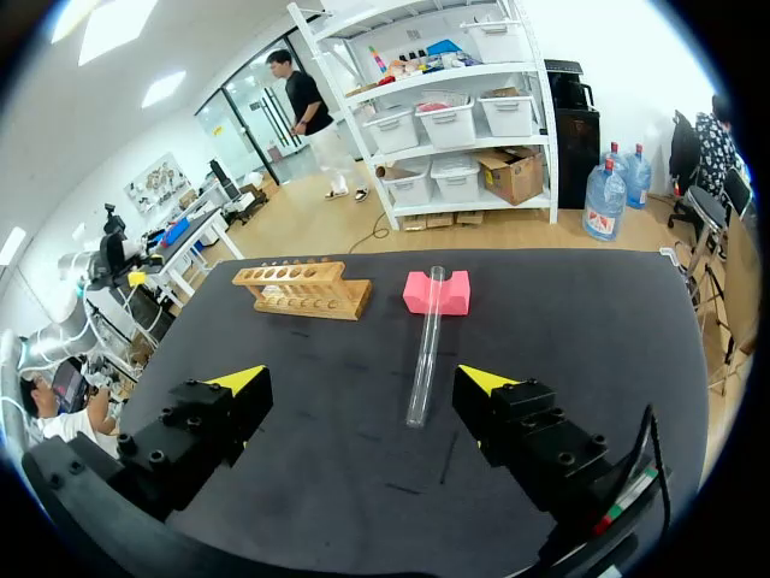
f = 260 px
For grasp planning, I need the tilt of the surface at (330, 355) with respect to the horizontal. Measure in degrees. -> Around 0°
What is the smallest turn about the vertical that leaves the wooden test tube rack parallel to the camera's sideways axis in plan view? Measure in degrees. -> Around 15°
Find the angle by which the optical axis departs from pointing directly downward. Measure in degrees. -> Around 45°
